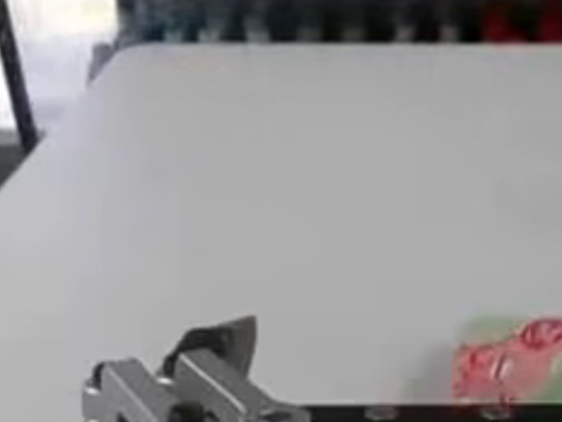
Q: Please verify whether the lens is less than 31 centimetres from pixel (x=558, y=179).
A: no
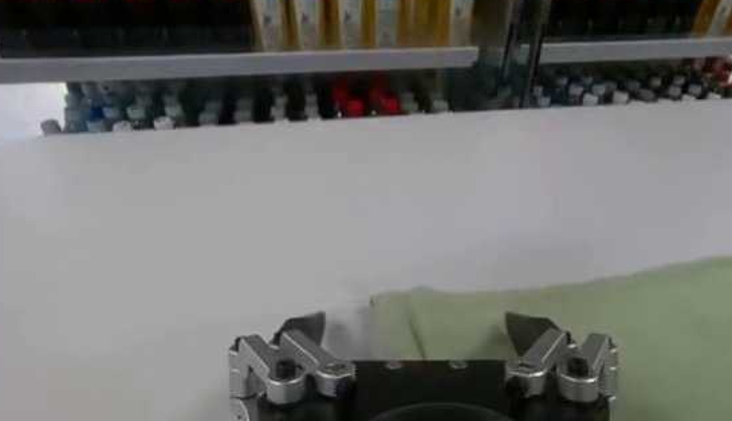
Q: Please verify whether the lens is less than 87 centimetres from pixel (x=676, y=111).
A: yes
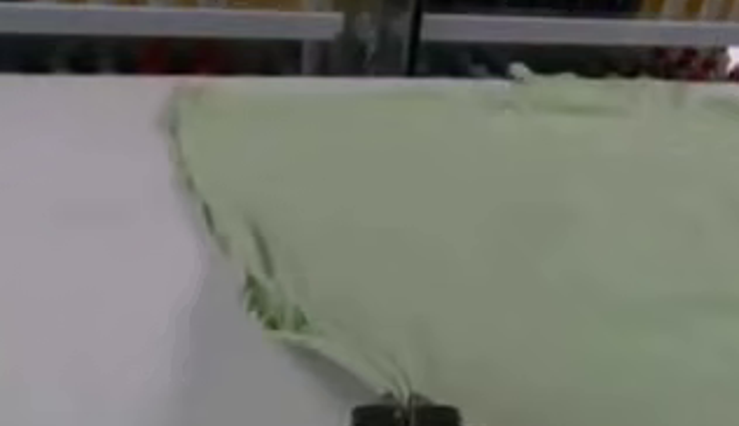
Q: Please verify whether the lens is less than 100 centimetres from pixel (x=721, y=193).
A: yes
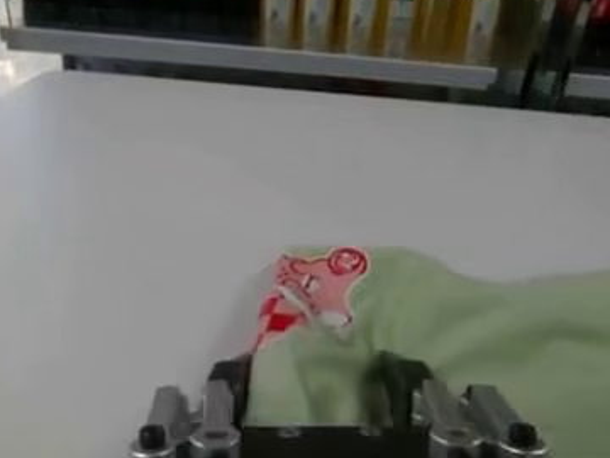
Q: Please verify whether the lens is less than 65 centimetres from pixel (x=321, y=80).
A: no
